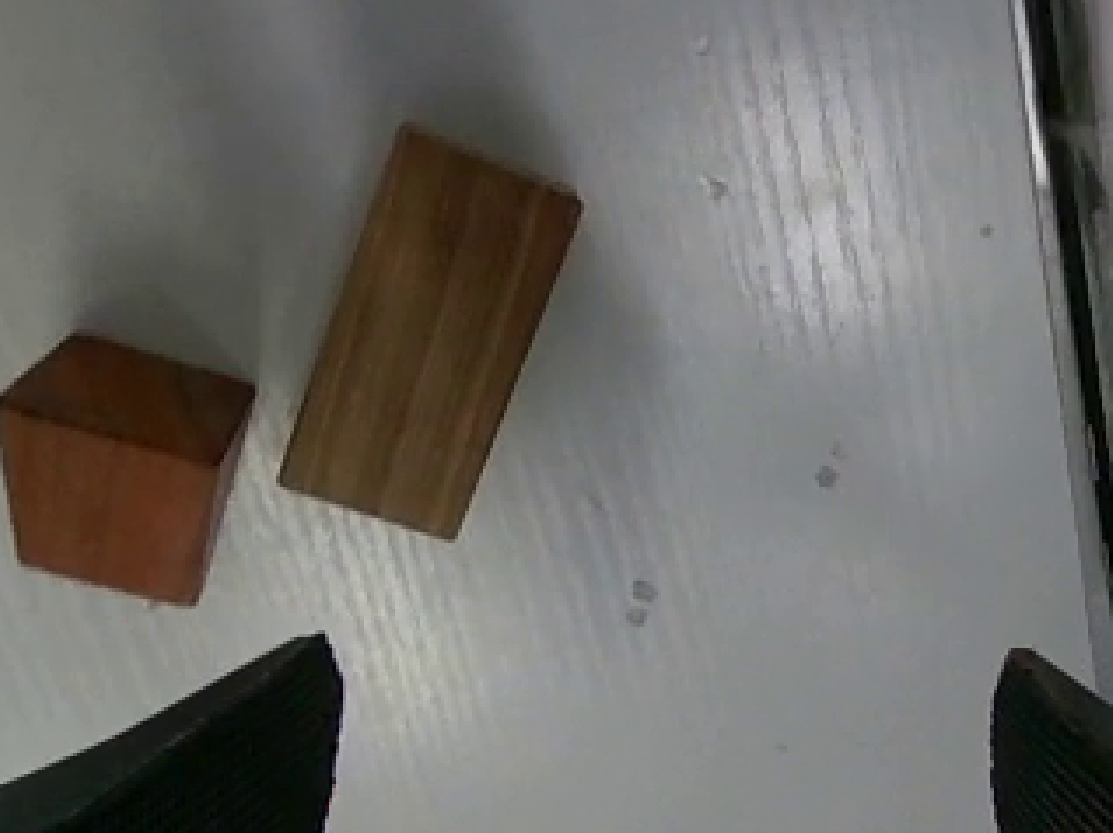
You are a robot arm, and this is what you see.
- How wide is the small reddish-brown wooden block at 124,442 where the fingers would close on it? Round it. Tell me briefly.
- The estimated width of the small reddish-brown wooden block at 124,442 is 0.03 m.
